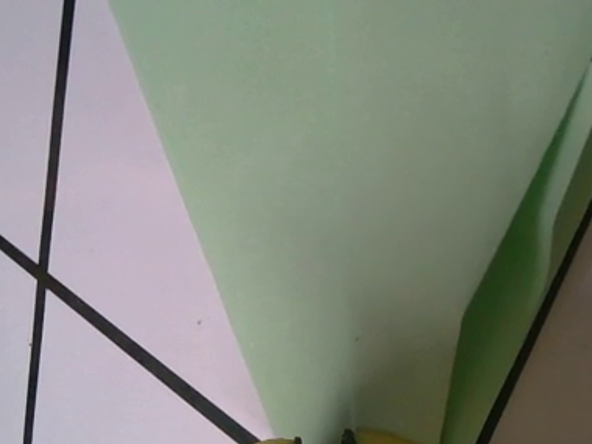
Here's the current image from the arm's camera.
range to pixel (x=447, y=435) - 0.08 m.
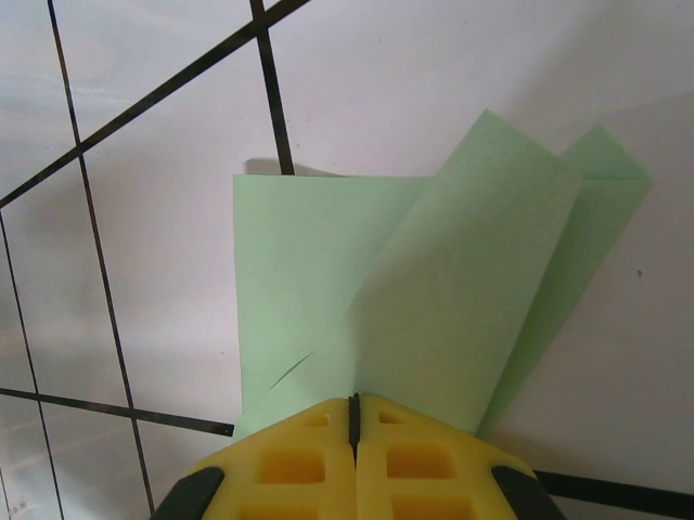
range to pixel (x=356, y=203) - 0.09 m.
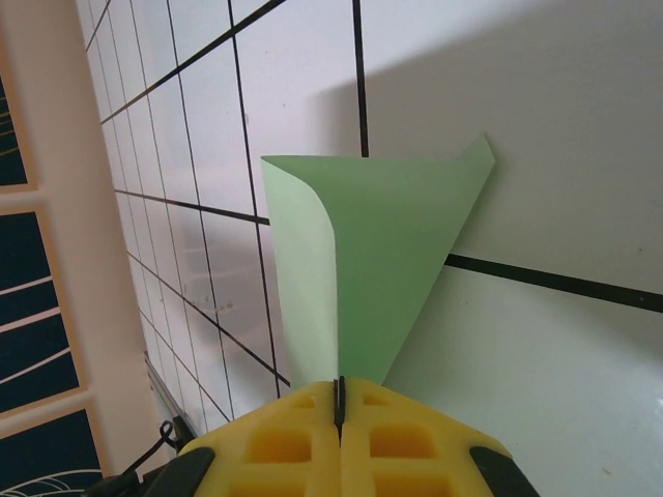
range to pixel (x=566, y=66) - 0.09 m.
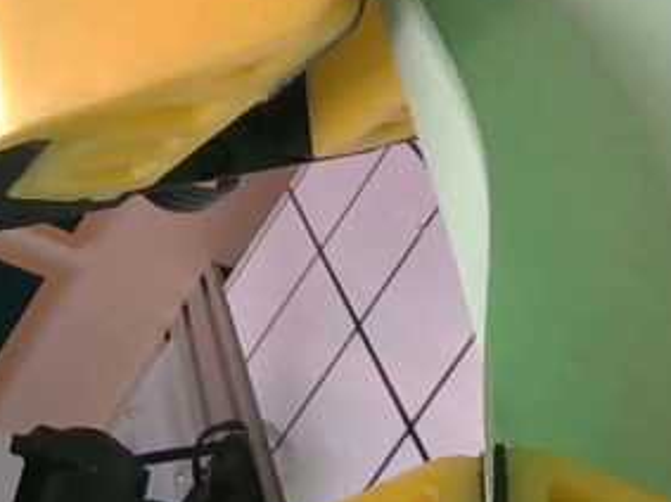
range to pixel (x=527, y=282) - 0.11 m.
